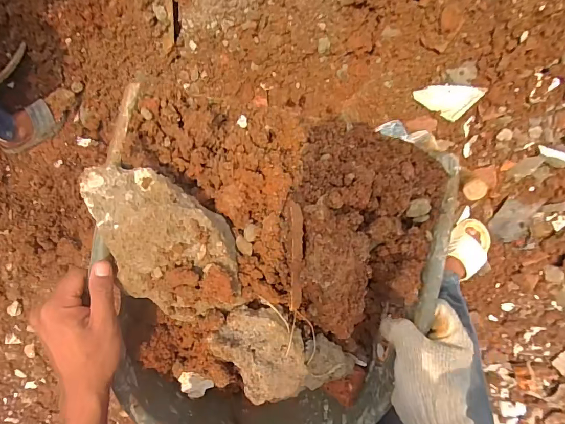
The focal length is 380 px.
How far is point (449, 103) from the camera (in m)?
0.967
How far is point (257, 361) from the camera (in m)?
0.351
